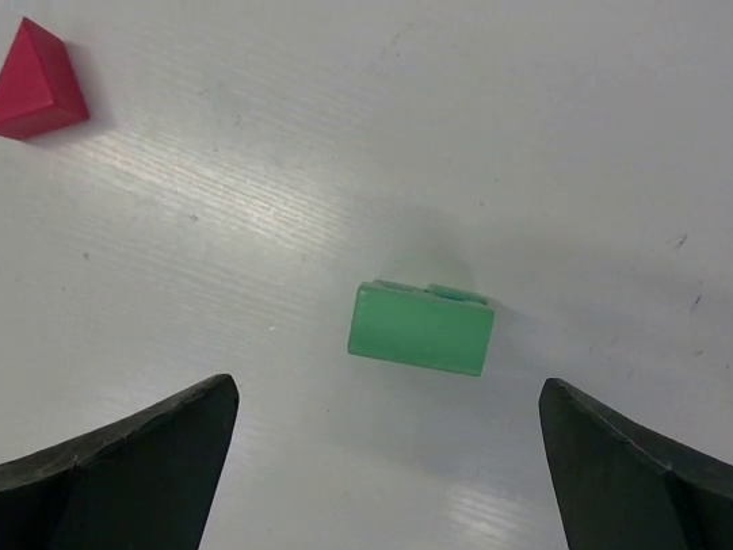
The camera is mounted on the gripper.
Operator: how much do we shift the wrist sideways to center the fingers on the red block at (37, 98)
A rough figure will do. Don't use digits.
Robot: left: one hundred seventy millimetres
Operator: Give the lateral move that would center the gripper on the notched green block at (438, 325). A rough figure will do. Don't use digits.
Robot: right: nineteen millimetres
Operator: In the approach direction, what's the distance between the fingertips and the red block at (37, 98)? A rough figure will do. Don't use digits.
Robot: one hundred fifty-nine millimetres
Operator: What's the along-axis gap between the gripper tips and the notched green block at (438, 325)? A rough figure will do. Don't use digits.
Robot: sixty-three millimetres
